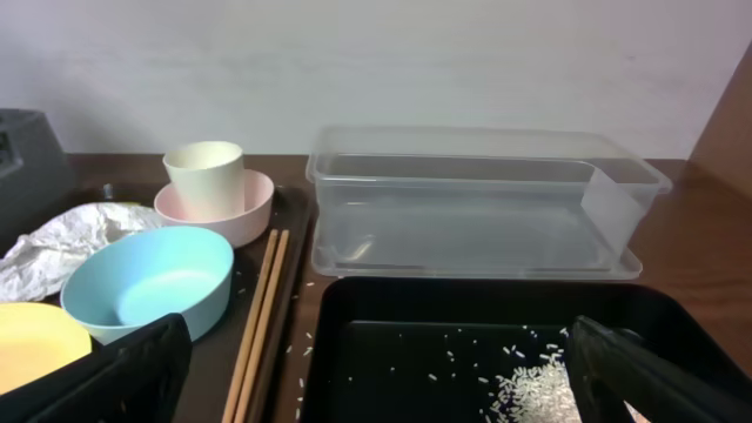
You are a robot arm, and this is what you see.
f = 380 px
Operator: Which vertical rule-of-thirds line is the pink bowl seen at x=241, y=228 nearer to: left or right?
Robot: Left.
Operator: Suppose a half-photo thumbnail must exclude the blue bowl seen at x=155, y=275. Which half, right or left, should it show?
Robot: Right.
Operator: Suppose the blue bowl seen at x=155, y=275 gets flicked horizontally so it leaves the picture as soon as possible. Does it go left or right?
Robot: Left.
